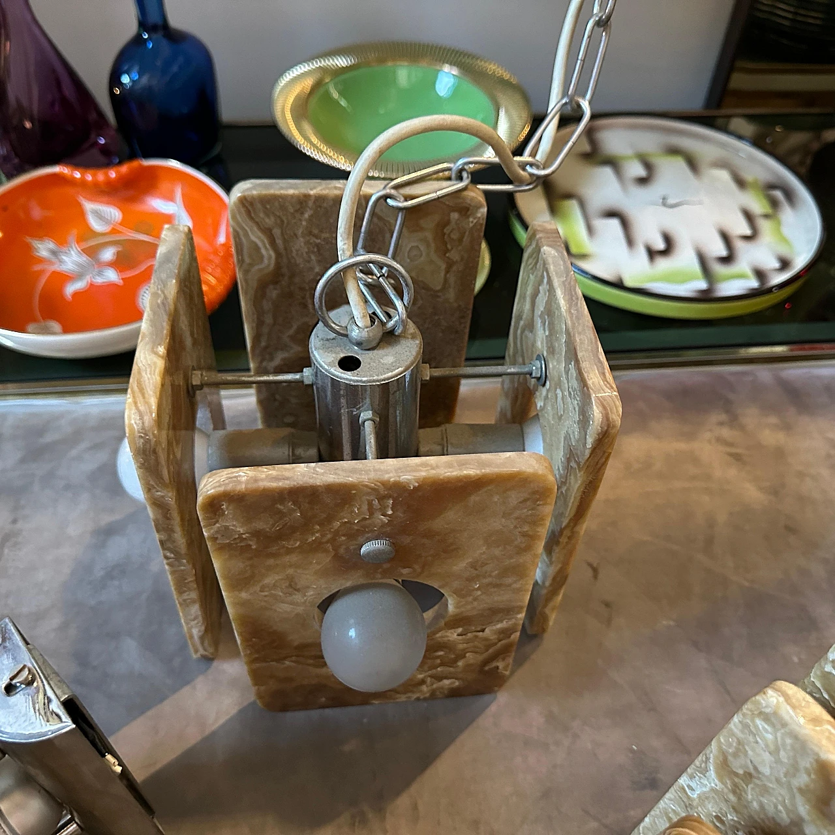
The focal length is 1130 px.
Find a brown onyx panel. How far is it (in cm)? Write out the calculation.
Location: (175, 430)
Endpoints: (164, 229), (194, 653)
Span in the image = √((194 - 164)² + (653 - 229)²) = 425 px
Actual span ≈ 19.7 cm
Depth = focal length · actual span / span in the image = 1130 · 19.7 / 425 = 52.4 cm
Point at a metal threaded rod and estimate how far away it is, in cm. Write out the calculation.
Location: (494, 370)
Endpoints: (428, 373), (545, 369)
Span in the image = √((545 - 428)² + (373 - 369)²) = 117 px
Actual span ≈ 5.8 cm
Depth = focal length · actual span / span in the image = 1130 · 5.8 / 117 = 56.0 cm
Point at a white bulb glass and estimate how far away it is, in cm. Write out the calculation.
Location: (373, 637)
Endpoints: (361, 689), (387, 583)
Span in the image = √((387 - 361)² + (689 - 583)²) = 109 px
Actual span ≈ 4.7 cm
Depth = focal length · actual span / span in the image = 1130 · 4.7 / 109 = 48.7 cm
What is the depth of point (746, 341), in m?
0.73
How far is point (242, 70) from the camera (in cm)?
82.3
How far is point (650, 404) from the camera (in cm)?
72.8
